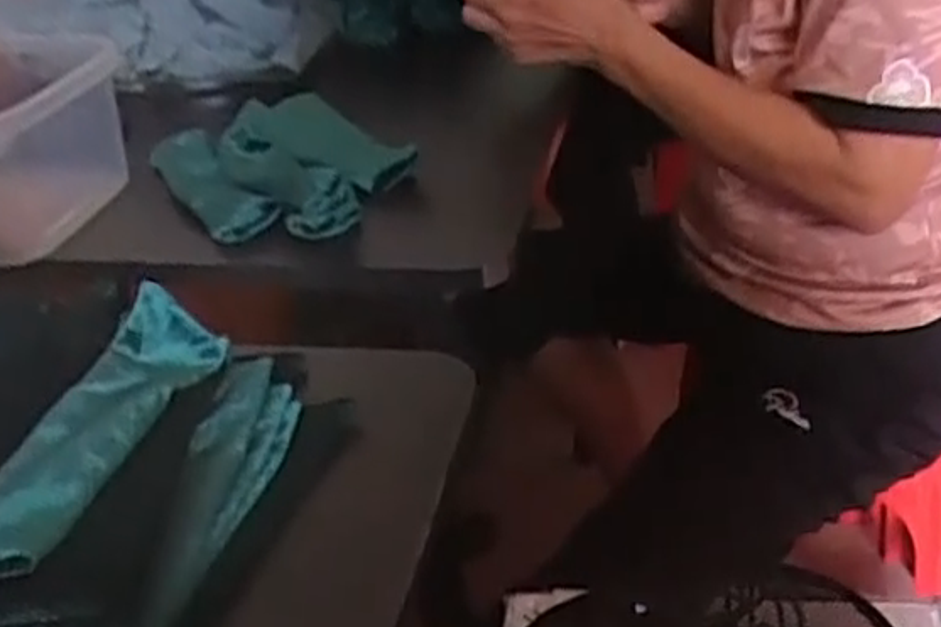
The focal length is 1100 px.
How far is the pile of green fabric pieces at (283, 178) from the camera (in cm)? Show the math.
Endpoints: (164, 182), (416, 150)
True size ≈ 16.6 cm
Apparent size = √((416 − 164)² + (182 − 150)²) = 254 px
Distance = focal length × true size / apparent size = 1100 × 16.6 / 254 = 71.9 cm
